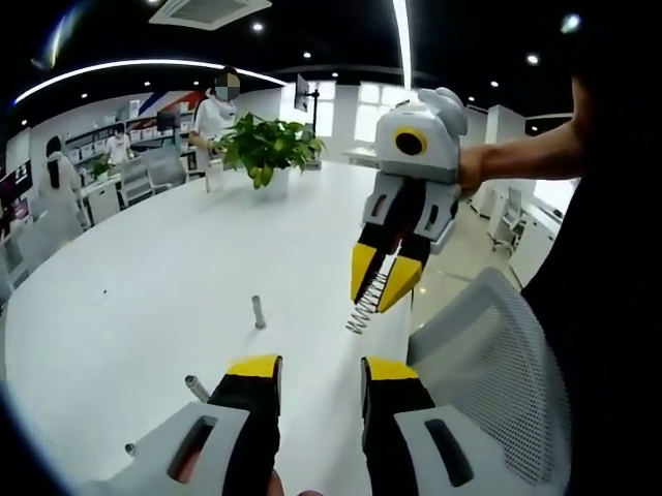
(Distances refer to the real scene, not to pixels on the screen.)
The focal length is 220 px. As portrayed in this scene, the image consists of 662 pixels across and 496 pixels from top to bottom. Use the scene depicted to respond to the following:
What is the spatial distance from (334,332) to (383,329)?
7.9 centimetres

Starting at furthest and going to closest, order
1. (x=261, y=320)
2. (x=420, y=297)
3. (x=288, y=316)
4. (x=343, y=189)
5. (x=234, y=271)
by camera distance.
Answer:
1. (x=420, y=297)
2. (x=343, y=189)
3. (x=234, y=271)
4. (x=288, y=316)
5. (x=261, y=320)

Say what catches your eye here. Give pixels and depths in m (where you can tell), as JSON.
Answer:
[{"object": "grey mesh chair", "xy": [487, 362]}, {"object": "background office", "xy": [212, 115], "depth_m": 1.078}]

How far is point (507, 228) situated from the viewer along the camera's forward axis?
2.350 metres

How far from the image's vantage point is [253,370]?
0.086m

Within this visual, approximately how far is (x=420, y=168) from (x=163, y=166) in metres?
2.443

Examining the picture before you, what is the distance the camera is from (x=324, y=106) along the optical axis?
4.773 meters

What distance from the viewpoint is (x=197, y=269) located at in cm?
40.9

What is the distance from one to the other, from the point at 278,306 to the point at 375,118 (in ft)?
18.394

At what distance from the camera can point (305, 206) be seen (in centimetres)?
76.4

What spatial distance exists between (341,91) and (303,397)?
618.3 cm

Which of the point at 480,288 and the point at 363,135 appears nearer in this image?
the point at 480,288

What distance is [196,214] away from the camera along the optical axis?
0.651 m

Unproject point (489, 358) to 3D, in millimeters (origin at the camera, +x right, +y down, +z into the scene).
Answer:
(194, 119, 185)

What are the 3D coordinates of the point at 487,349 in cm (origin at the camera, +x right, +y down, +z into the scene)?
(19.5, 11.1, 19.3)

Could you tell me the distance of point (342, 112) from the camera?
4.703 m

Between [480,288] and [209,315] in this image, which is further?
[209,315]

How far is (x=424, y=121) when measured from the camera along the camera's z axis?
13.0 centimetres
